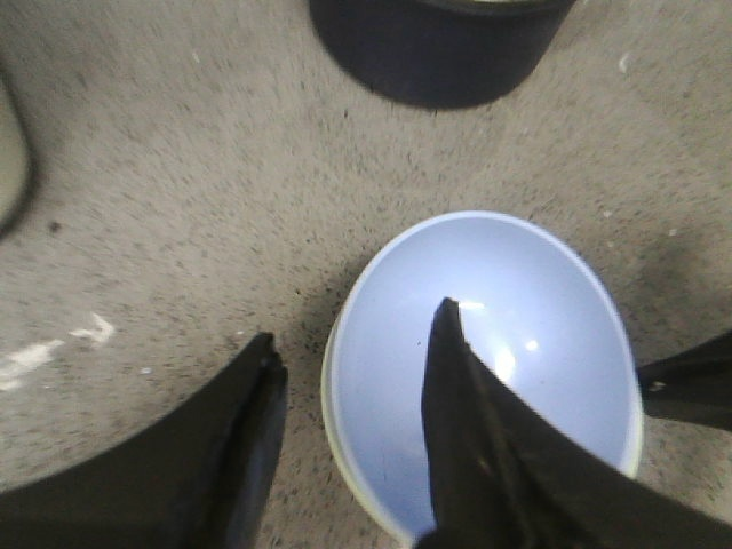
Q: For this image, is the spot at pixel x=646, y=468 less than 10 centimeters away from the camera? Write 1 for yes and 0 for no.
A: 0
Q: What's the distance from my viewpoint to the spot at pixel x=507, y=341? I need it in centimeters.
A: 28.7 centimeters.
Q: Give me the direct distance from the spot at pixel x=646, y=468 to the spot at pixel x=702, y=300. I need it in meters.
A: 0.102 meters.
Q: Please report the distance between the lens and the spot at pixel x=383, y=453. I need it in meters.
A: 0.243 meters.
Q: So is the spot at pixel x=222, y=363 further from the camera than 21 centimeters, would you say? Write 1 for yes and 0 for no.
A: 1
